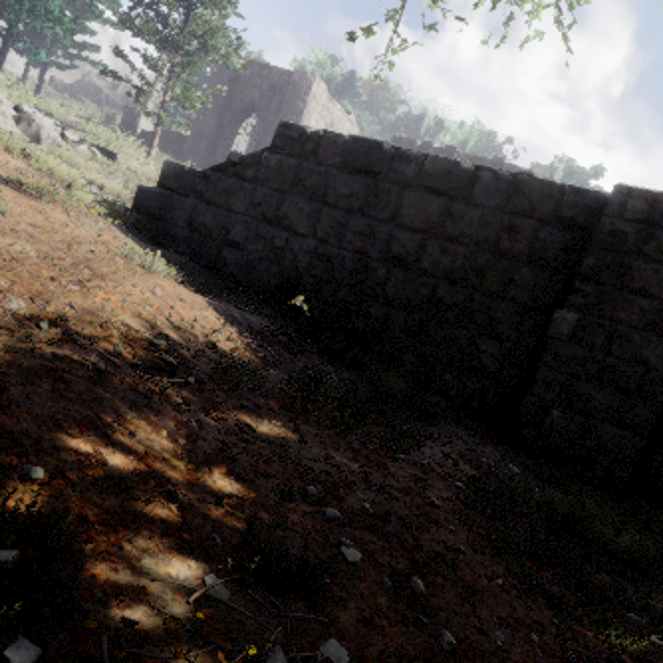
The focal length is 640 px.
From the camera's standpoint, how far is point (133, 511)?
2466 mm

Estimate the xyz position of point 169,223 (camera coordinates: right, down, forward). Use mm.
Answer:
(-2468, -1574, 10203)

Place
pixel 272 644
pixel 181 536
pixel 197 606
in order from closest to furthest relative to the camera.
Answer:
pixel 272 644 < pixel 197 606 < pixel 181 536

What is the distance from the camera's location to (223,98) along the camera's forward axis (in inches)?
1363

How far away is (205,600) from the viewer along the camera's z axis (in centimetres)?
217

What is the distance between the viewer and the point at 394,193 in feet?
27.7

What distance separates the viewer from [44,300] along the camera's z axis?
4184mm

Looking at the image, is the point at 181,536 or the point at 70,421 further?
the point at 70,421

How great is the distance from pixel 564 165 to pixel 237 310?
68.6m

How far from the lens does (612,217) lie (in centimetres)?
680

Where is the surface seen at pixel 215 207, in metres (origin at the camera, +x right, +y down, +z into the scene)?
(-1.70, -1.74, 9.82)

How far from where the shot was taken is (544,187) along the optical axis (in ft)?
24.8

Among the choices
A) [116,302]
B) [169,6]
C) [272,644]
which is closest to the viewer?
[272,644]

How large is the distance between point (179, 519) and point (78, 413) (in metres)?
0.76

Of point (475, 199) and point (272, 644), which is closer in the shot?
point (272, 644)

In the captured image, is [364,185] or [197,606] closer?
[197,606]

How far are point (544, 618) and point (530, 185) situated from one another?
560 cm

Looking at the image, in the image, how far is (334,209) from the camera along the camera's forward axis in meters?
8.84

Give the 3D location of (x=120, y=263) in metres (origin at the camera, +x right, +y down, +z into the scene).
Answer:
(-2.01, -0.60, 6.29)

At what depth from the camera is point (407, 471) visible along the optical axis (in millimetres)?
4626

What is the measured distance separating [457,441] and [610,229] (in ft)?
9.21

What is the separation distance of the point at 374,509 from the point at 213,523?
4.18 ft

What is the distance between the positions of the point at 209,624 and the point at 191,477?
1031 mm
